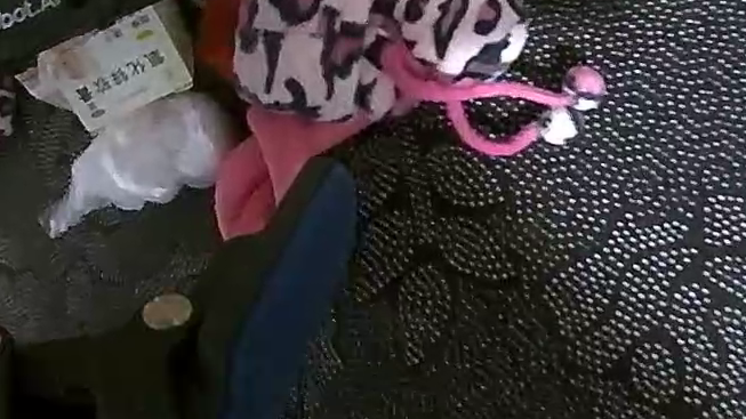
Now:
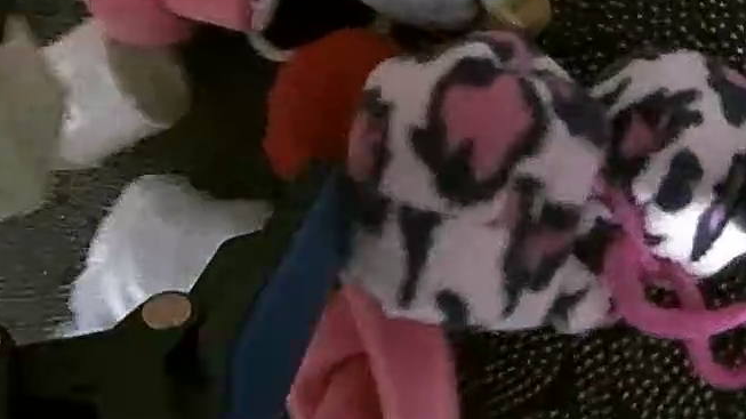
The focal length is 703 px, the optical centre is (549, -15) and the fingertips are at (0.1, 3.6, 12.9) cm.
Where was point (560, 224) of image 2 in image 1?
[352, 34]
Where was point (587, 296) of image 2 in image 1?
[378, 84]
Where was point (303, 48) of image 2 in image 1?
out of view
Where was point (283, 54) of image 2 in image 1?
out of view
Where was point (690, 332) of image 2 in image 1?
[446, 97]
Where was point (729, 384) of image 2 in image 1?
[495, 154]
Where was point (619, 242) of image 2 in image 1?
[390, 46]
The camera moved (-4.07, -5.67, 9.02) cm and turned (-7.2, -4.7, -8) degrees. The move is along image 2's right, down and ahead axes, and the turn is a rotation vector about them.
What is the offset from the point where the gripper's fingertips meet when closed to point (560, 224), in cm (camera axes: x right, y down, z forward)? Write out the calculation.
Same point in image 1: (352, 34)
Lens distortion: small
Without the rotation = (352, 34) rotated by (7.2, 4.7, 8) degrees = (414, -78)
Parallax in y = -78 − 224 = -302 px
Pixels from centre = -78 − (-15) = -63 px
Depth = (focal length × move down − pixels from centre × move ahead) / parallax = (703 × (-5.67) − (-63) × 9.02) / (-302) = (-3986.01 − (-568.26)) / (-302) = -3417.75 / (-302) = 11.3 cm
Right of the camera ≈ 0.2 cm
Down from the camera ≈ 4.0 cm
From the fingertips = (right, down, depth) − fingertips = (0.2, 4.0, 11.3) − (0.1, 3.6, 12.9) = (0.1, 0.4, -1.6) cm
Between the fingers? yes
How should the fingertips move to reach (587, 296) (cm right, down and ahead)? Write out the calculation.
Same point in image 1: (378, 84)
Lens distortion: noticeable, but triangulation still works here
Without the rotation = (378, 84) rotated by (7.2, 4.7, 8) degrees = (433, -26)
Parallax in y = -26 − 296 = -322 px
Pixels from centre = -26 − (-15) = -11 px
Depth = (focal length × move down − pixels from centre × move ahead) / parallax = (703 × (-5.67) − (-11) × 9.02) / (-322) = (-3986.01 − (-99.22)) / (-322) = -3886.79 / (-322) = 12.1 cm
Right of the camera ≈ 0.7 cm
Down from the camera ≈ 5.8 cm
From the fingertips = (right, down, depth) − fingertips = (0.7, 5.8, 12.1) − (0.1, 3.6, 12.9) = (0.6, 2.2, -0.8) cm
Between the fingers? no
